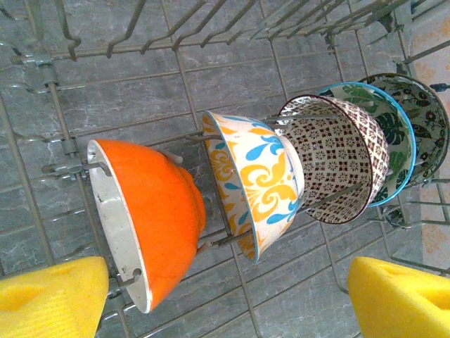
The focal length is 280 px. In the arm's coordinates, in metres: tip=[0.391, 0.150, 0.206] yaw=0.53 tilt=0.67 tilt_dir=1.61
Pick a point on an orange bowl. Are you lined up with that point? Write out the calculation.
Orange bowl: at (158, 211)
Where the gripper would land if lowered straight down: (185, 241)
Offset right in the image ≈ -0.017 m
Offset up in the image ≈ 0.018 m
Image right, in the arm's axes = (cos(yaw), sin(yaw)) = (cos(0.53), sin(0.53)) = (0.863, 0.506)
Image up, in the arm's axes = (-sin(yaw), cos(yaw)) = (-0.506, 0.863)
Move = offset right × image right + offset up × image up = -0.017 × (0.863, 0.506) + 0.018 × (-0.506, 0.863) = (-0.024, 0.007) m
New position = tip + move = (0.391, 0.150) + (-0.024, 0.007) = (0.367, 0.157) m
Distance to move = √((-0.024)² + 0.007²) = 0.025 m
Lined up (within 0.02 m)? 0.025 ≥ 0.02, so no
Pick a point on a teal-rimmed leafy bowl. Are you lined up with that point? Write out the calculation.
Teal-rimmed leafy bowl: at (392, 137)
Where the gripper would land if lowered straight down: (185, 241)
Offset right in the image ≈ 0.182 m
Offset up in the image ≈ 0.079 m
Image right, in the arm's axes = (cos(yaw), sin(yaw)) = (cos(0.53), sin(0.53)) = (0.863, 0.506)
Image up, in the arm's axes = (-sin(yaw), cos(yaw)) = (-0.506, 0.863)
Move = offset right × image right + offset up × image up = 0.182 × (0.863, 0.506) + 0.079 × (-0.506, 0.863) = (0.117, 0.160) m
New position = tip + move = (0.391, 0.150) + (0.117, 0.160) = (0.508, 0.310) m
Distance to move = √(0.117² + 0.160²) = 0.198 m
Lined up (within 0.02 m)? 0.198 ≥ 0.02, so no
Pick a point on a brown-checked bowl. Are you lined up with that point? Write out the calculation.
Brown-checked bowl: at (341, 154)
Where the gripper would land if lowered straight down: (185, 241)
Offset right in the image ≈ 0.169 m
Offset up in the image ≈ 0.070 m
Image right, in the arm's axes = (cos(yaw), sin(yaw)) = (cos(0.53), sin(0.53)) = (0.863, 0.506)
Image up, in the arm's axes = (-sin(yaw), cos(yaw)) = (-0.506, 0.863)
Move = offset right × image right + offset up × image up = 0.169 × (0.863, 0.506) + 0.070 × (-0.506, 0.863) = (0.110, 0.146) m
New position = tip + move = (0.391, 0.150) + (0.110, 0.146) = (0.501, 0.296) m
Distance to move = √(0.110² + 0.146²) = 0.183 m
Lined up (within 0.02 m)? 0.183 ≥ 0.02, so no
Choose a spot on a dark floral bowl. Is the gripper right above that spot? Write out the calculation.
Dark floral bowl: at (425, 116)
Where the gripper would land if lowered straight down: (185, 241)
Offset right in the image ≈ 0.221 m
Offset up in the image ≈ 0.101 m
Image right, in the arm's axes = (cos(yaw), sin(yaw)) = (cos(0.53), sin(0.53)) = (0.863, 0.506)
Image up, in the arm's axes = (-sin(yaw), cos(yaw)) = (-0.506, 0.863)
Move = offset right × image right + offset up × image up = 0.221 × (0.863, 0.506) + 0.101 × (-0.506, 0.863) = (0.140, 0.199) m
New position = tip + move = (0.391, 0.150) + (0.140, 0.199) = (0.531, 0.349) m
Distance to move = √(0.140² + 0.199²) = 0.243 m
Lined up (within 0.02 m)? 0.243 ≥ 0.02, so no
